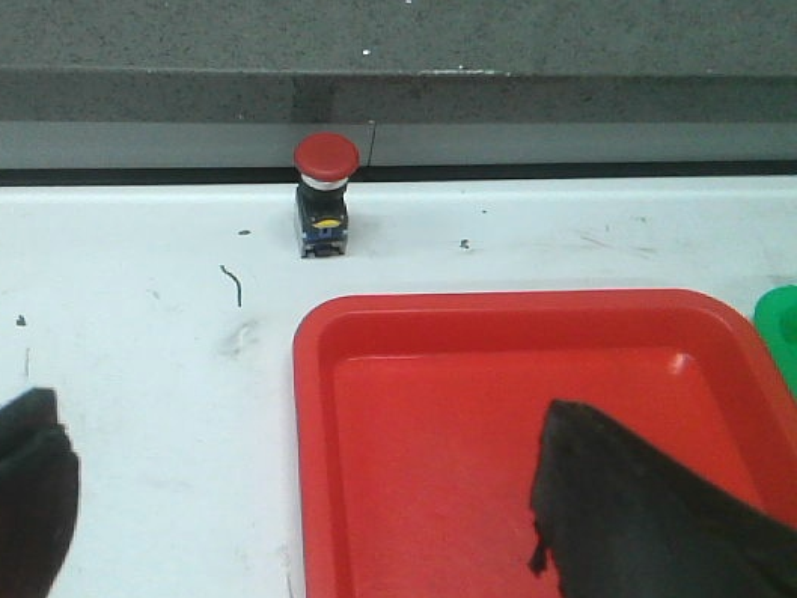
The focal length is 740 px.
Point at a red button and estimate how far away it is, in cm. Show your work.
Position in the image: (326, 157)
Edge pixels: (294, 157), (359, 157)
Span in pixels = 359 - 294 = 65 px
Physical span ≈ 3.8 cm
Distance = focal length · physical span / span in pixels = 740 · 3.8 / 65 = 43.3 cm
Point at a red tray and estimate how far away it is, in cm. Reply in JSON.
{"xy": [424, 393], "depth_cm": 41.5}
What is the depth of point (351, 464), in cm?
38.6
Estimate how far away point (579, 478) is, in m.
0.097
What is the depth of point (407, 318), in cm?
41.8
